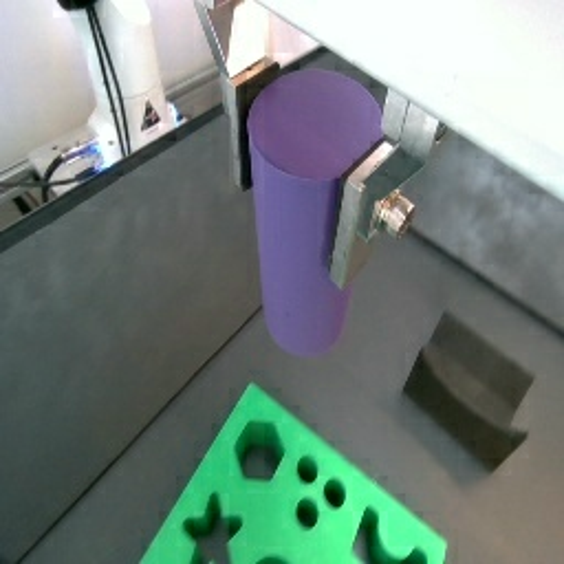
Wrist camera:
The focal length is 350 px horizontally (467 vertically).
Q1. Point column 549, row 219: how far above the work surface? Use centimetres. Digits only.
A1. 8.0

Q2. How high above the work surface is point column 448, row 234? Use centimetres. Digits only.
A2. 2.3

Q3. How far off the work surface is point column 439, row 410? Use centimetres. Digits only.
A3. 1.9

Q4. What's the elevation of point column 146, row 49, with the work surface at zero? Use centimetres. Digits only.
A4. 18.9

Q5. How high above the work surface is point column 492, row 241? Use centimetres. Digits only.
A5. 4.0

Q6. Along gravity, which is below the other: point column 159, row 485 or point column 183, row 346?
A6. point column 159, row 485

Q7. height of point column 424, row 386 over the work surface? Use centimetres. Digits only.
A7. 3.3

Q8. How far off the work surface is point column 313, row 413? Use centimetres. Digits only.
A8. 0.0

